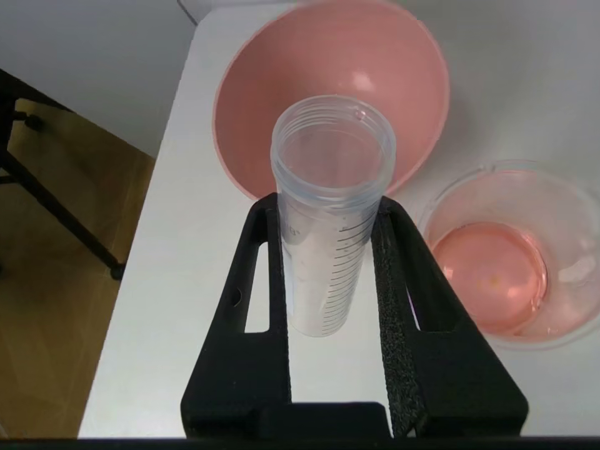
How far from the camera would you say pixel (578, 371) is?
Pixel (578, 371) sits about 24.4 cm away.
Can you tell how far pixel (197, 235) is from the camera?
About 34.9 cm.
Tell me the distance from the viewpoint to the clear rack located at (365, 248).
I'd need a view that shows the clear rack, and this one doesn't.
